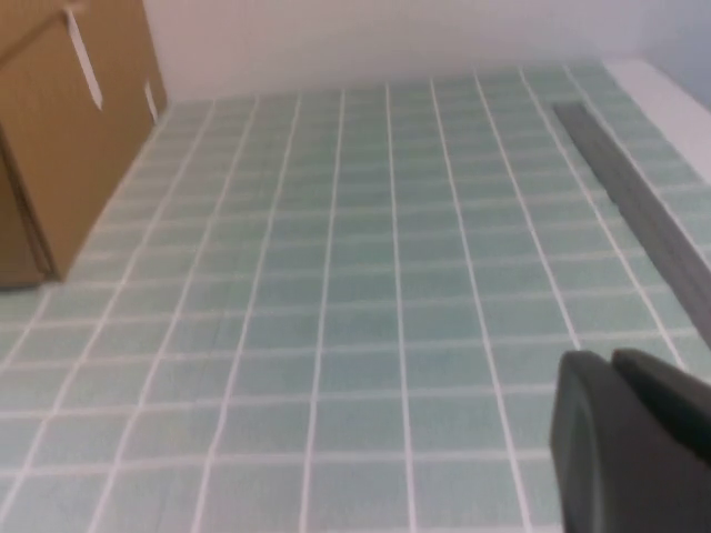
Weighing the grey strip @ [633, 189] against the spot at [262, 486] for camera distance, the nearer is the spot at [262, 486].
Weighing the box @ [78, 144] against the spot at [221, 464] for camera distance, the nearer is the spot at [221, 464].
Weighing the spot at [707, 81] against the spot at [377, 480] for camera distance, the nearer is the spot at [377, 480].
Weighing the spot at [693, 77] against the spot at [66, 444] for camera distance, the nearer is the spot at [66, 444].
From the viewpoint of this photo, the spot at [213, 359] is 15.5 in away.
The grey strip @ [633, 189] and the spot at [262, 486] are 14.2 in apart.
